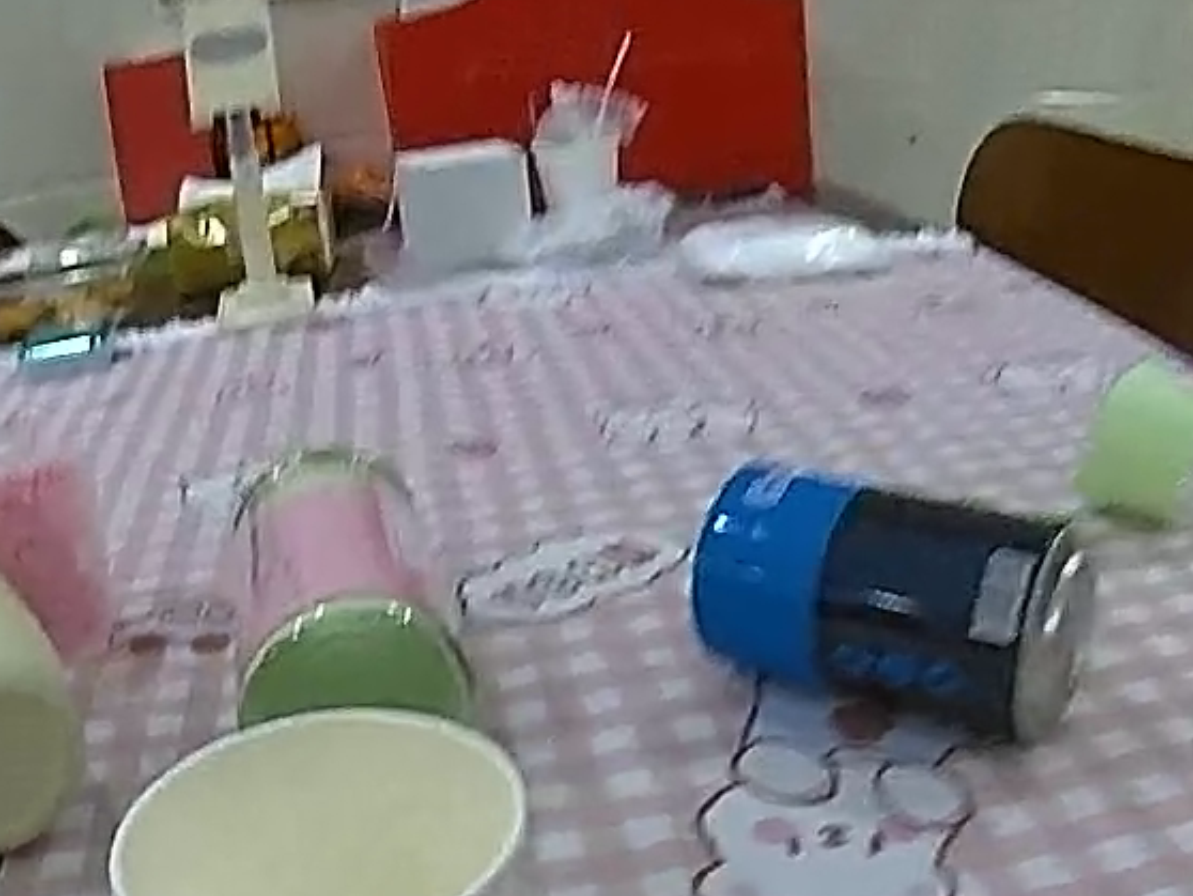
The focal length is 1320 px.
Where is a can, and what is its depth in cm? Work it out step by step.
Position in the image: (894, 595)
Edges: (693, 558), (1085, 643)
Size in the image = √((1085 - 693)² + (643 - 558)²) = 401 px
Real size ≈ 11.9 cm
Distance from the camera = focal length · real size / size in the image = 1320 · 11.9 / 401 = 39.2 cm
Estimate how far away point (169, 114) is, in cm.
118.3
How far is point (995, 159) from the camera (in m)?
1.14
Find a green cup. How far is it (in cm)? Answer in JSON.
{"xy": [1155, 430], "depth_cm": 46.7}
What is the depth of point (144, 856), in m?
0.23
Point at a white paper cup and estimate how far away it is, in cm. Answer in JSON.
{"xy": [323, 875], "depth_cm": 25.5}
